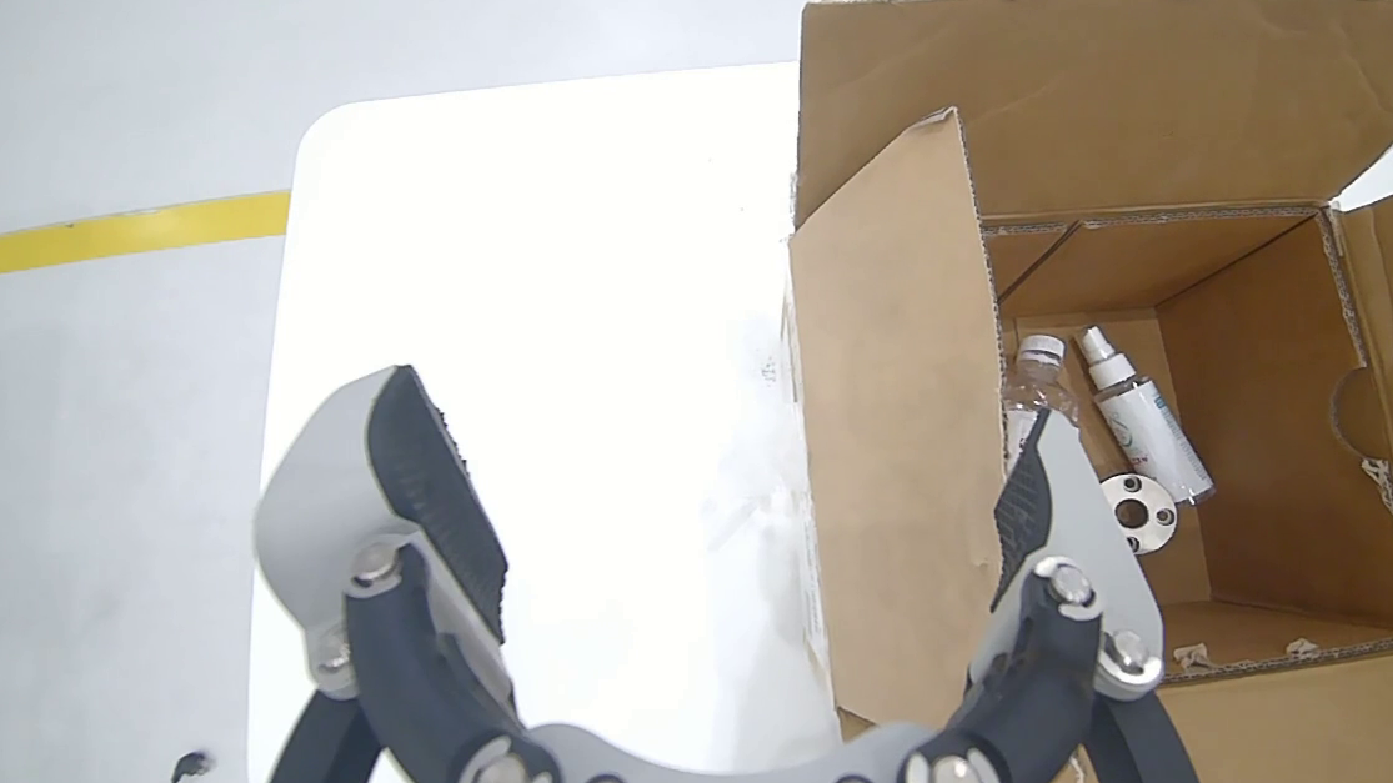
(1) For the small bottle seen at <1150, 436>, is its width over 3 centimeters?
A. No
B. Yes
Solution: B.
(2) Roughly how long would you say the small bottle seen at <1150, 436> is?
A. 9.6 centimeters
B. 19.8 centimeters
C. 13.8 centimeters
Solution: C.
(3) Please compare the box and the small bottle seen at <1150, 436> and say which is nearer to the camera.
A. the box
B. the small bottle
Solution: A.
